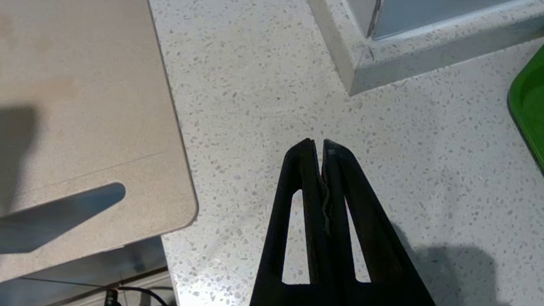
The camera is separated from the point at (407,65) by 33.7 cm.
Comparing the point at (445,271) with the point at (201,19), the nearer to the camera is the point at (445,271).
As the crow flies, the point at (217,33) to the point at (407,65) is 16.8 cm.
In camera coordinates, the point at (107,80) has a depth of 36.6 cm.
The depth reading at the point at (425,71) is 35.5 cm.
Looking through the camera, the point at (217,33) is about 38.2 cm away.
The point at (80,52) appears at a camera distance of 37.9 cm.
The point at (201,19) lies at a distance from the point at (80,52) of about 11.1 cm.
